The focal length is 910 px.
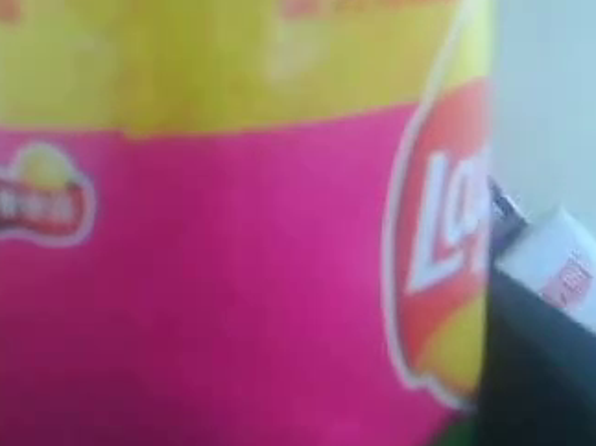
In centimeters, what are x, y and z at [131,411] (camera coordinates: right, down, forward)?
(-1.3, 1.4, 7.0)

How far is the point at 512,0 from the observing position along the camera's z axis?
42.4 centimetres

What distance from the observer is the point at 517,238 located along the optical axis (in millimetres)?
349

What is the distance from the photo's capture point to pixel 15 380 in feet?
0.24

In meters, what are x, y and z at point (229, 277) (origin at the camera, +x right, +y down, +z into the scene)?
(-0.005, 0.004, 0.069)

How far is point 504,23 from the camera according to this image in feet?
1.38

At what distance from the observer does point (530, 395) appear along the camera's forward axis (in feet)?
0.29

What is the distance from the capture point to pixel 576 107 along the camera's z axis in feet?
1.35

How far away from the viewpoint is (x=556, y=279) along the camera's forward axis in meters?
0.33

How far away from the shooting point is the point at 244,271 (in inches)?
2.74

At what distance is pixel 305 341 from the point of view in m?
0.07
